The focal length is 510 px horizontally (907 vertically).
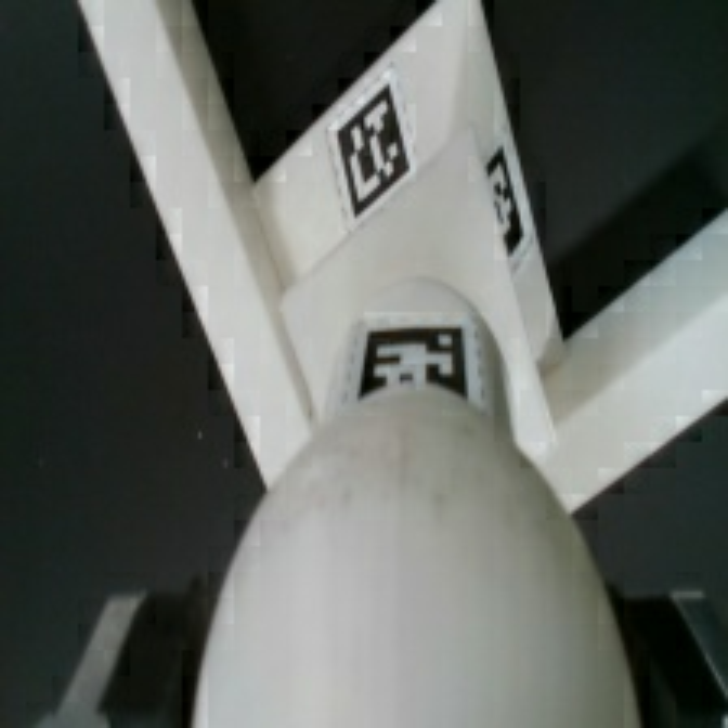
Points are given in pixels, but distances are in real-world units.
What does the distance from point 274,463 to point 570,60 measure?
130mm

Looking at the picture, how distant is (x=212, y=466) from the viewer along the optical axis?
0.217 metres

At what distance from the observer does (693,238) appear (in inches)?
7.44

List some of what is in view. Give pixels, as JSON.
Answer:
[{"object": "rounded bulb", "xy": [407, 580]}]

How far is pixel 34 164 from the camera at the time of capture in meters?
0.194

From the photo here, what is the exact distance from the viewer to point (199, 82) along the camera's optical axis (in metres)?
0.168

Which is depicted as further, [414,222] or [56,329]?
[56,329]

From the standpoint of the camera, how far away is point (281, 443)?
17.9 centimetres

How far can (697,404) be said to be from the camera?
170 mm

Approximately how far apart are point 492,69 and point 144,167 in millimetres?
113

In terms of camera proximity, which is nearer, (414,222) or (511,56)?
(414,222)

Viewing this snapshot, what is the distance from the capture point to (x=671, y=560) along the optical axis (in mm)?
218

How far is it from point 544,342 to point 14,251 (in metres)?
0.204

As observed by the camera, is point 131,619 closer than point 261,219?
Yes

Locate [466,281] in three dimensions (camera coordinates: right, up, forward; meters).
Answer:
(0.025, 0.011, 0.130)

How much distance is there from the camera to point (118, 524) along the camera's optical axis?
8.87 inches

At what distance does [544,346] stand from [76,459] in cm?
19.3

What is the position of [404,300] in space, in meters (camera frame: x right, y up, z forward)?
(0.009, 0.008, 0.127)
